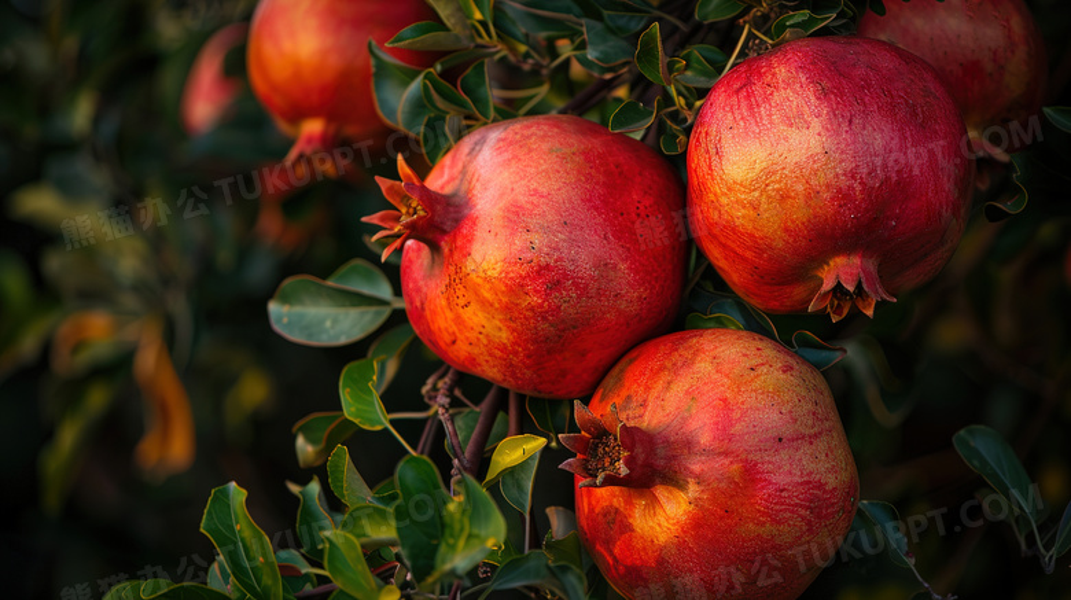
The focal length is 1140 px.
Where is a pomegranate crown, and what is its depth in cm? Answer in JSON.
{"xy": [404, 208], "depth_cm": 36.6}
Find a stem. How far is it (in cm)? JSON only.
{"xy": [482, 429], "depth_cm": 39.4}
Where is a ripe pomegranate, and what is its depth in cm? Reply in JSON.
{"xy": [537, 253], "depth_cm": 34.3}
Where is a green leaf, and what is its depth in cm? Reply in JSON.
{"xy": [419, 514], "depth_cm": 32.5}
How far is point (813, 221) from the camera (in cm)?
32.2
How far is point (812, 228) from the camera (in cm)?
32.3
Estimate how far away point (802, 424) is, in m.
0.330
